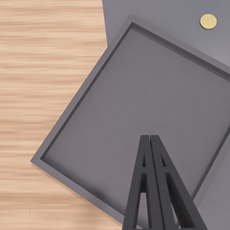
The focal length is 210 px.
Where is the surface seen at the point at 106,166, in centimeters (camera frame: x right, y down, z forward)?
(-1.0, 5.7, 23.2)

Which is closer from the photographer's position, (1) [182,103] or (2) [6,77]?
(1) [182,103]

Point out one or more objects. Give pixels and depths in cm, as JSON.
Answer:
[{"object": "coin", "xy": [208, 21], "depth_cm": 25.2}, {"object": "tray", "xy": [146, 102], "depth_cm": 24.1}]

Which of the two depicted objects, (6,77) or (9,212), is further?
(6,77)

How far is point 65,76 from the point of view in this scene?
26.1 centimetres

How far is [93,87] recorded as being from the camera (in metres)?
0.251

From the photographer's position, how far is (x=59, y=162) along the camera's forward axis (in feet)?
0.784

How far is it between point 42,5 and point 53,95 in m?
0.126

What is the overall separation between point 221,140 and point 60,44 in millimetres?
227

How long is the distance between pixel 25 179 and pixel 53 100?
0.096m

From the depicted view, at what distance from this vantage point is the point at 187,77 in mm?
241

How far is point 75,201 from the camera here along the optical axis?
0.764 feet

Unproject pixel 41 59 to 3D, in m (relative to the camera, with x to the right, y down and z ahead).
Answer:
(-0.092, -0.070, 0.269)

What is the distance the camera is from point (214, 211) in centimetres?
21.4

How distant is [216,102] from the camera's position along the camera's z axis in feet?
0.761

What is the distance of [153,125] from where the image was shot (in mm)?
235
